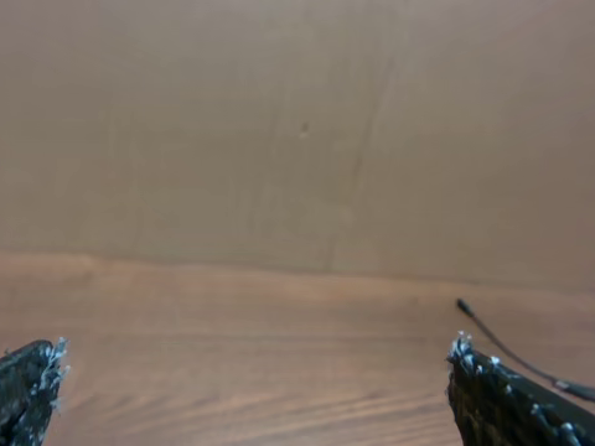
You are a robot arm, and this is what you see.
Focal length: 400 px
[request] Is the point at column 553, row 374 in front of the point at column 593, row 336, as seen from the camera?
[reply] yes
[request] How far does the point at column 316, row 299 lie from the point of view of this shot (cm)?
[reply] I'd say 60.9 cm.
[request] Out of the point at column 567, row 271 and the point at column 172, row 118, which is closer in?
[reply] The point at column 172, row 118 is closer to the camera.
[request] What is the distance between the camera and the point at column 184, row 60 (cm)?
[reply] 50.2 cm or so.
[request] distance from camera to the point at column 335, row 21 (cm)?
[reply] It's roughly 53.4 cm from the lens.
